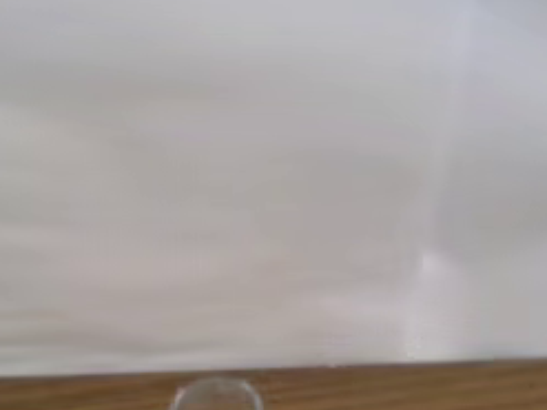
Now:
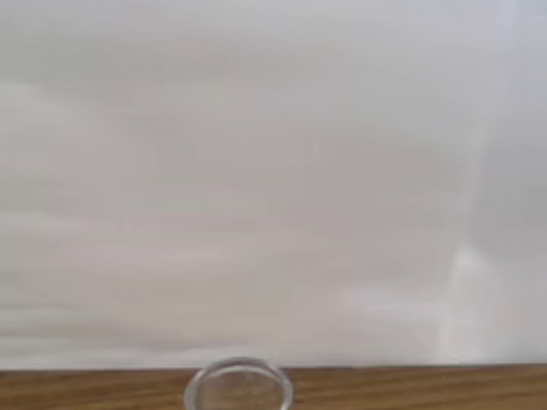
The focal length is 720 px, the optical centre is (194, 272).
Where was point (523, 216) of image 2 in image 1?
[482, 223]
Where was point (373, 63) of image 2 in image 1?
[338, 84]
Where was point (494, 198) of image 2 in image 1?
[455, 207]
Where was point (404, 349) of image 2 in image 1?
[373, 348]
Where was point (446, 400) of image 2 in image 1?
[413, 396]
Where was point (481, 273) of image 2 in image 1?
[444, 277]
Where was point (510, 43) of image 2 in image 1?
[465, 65]
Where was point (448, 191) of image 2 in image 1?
[411, 202]
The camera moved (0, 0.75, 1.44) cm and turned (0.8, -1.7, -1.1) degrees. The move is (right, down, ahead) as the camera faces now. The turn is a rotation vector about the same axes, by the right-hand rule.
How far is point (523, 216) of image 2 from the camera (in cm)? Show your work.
In image 1: (482, 223)
Lens distortion: small
Corrected for the turn = (482, 223) rotated by (-0.8, 1.7, 1.1) degrees = (508, 238)
Disparity in y = 238 - 216 = 22 px
Pixels from centre = 238 - 272 = -34 px
Depth = (focal length * move down - pixels from centre * move ahead) / disparity = (720 * 0.75 - (-34) * 1.44) / 22 = (540 - (-48.96)) / 22 = 588.96 / 22 = 26.8 cm
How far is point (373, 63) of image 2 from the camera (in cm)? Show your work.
In image 1: (338, 84)
Lens distortion: small
Corrected for the turn = (338, 84) rotated by (-0.8, 1.7, 1.1) degrees = (363, 97)
Disparity in y = 97 - 63 = 34 px
Pixels from centre = 97 - 272 = -175 px
Depth = (focal length * move down - pixels from centre * move ahead) / disparity = (720 * 0.75 - (-175) * 1.44) / 34 = (540 - (-252)) / 34 = 792 / 34 = 23.3 cm
